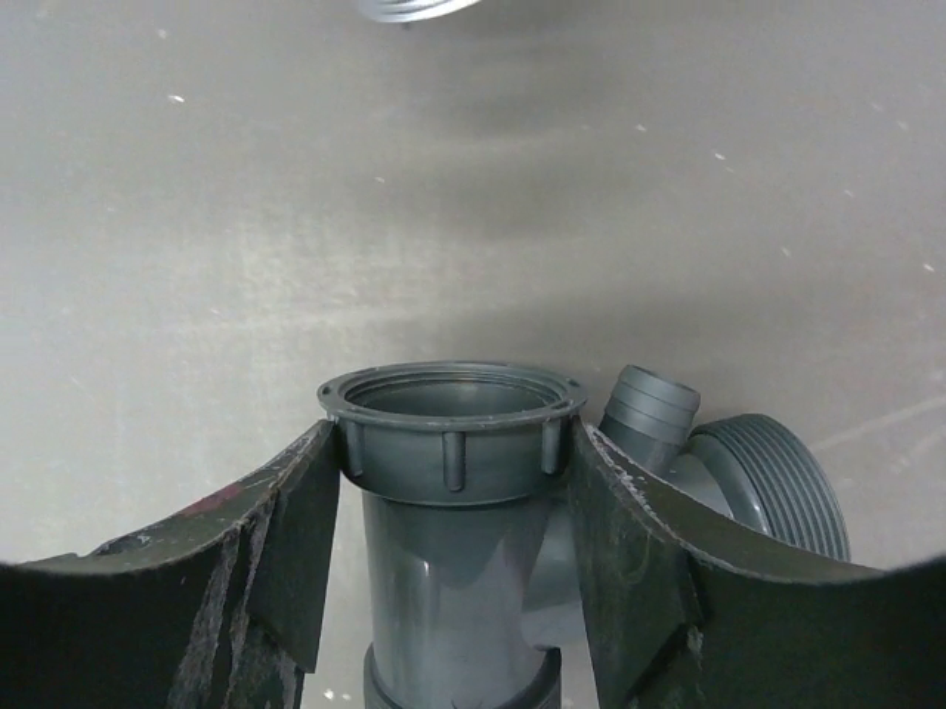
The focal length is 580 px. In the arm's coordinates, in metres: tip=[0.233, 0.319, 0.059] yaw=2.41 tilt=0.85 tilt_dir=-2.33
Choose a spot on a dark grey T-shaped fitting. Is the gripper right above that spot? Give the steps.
Dark grey T-shaped fitting: pixel (444, 593)
Spot straight below the gripper: (458, 437)
Error right in the picture ≈ -0.003 m
Error up in the picture ≈ -0.034 m
Picture right, in the arm's axes = (cos(yaw), sin(yaw)) = (cos(2.41), sin(2.41)) = (-0.744, 0.668)
Picture up, in the arm's axes = (-sin(yaw), cos(yaw)) = (-0.668, -0.744)
Move = error right × picture right + error up × picture up = -0.003 × (-0.744, 0.668) + (-0.034) × (-0.668, -0.744) = (0.025, 0.023) m
Goal = tip + move = (0.233, 0.319) + (0.025, 0.023) = (0.258, 0.342) m
Distance to move = √(0.025² + 0.023²) = 0.034 m
Lined up (within 0.02 m)? 0.034 ≥ 0.02, so no
